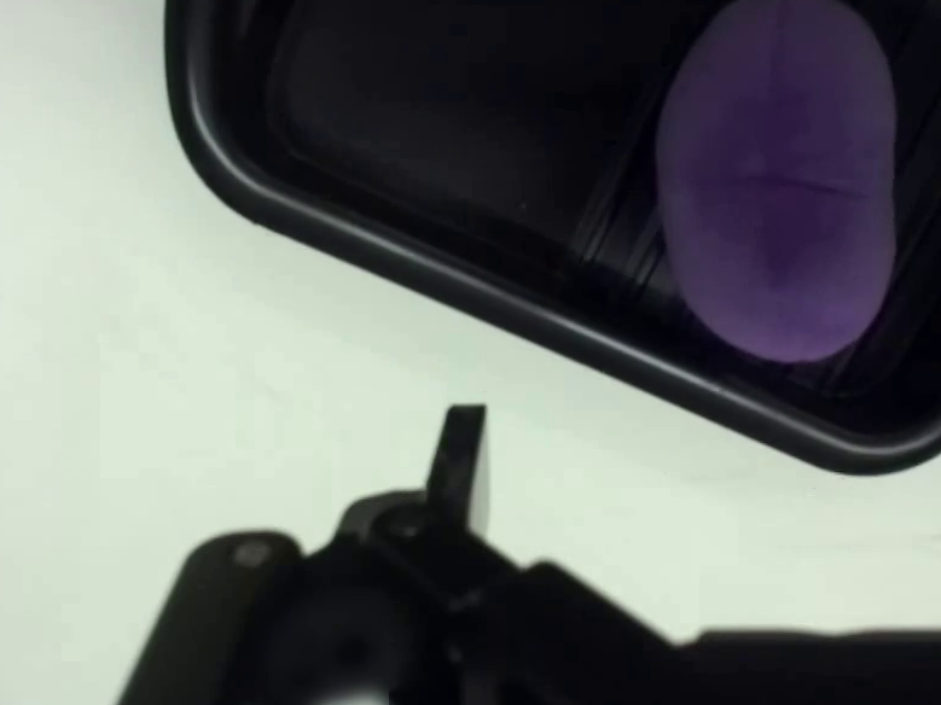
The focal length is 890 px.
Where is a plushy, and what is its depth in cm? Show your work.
Position in the image: (780, 179)
Opposite edges: (656, 174), (894, 174)
Apparent span = 894 − 656 = 238 px
Real span ≈ 5.3 cm
Depth = focal length × real span ÷ apparent span = 890 × 5.3 ÷ 238 = 19.8 cm
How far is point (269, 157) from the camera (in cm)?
24.1
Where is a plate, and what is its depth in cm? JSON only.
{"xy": [484, 83], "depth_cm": 25.2}
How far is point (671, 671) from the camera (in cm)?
8.3
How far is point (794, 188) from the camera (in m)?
0.193
